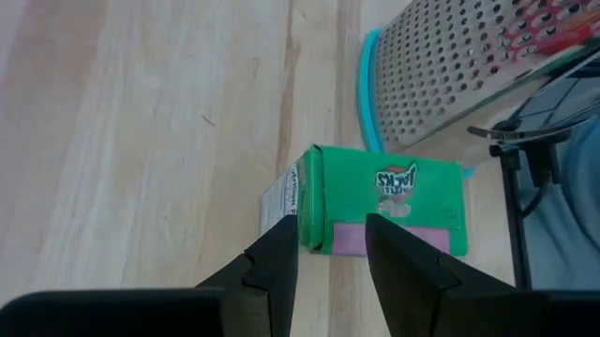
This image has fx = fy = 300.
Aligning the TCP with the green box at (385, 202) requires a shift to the right.
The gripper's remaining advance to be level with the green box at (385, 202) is 0.6 inches.
